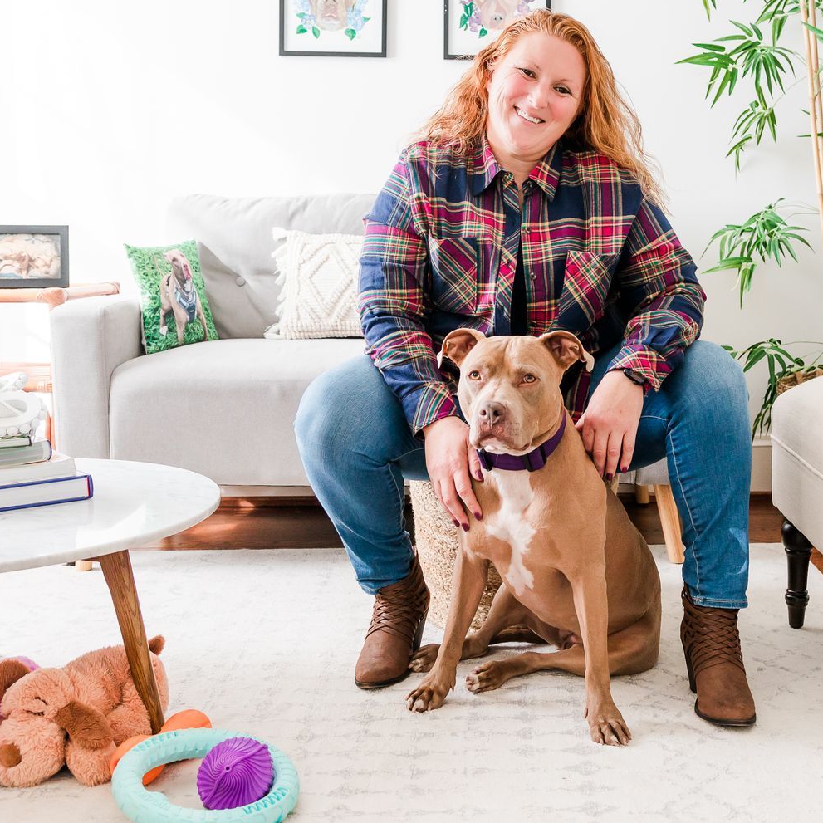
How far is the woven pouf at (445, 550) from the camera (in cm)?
191.7
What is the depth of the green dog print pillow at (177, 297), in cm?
265.6
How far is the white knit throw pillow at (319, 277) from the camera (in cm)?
276.4
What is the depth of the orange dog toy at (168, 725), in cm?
146.7
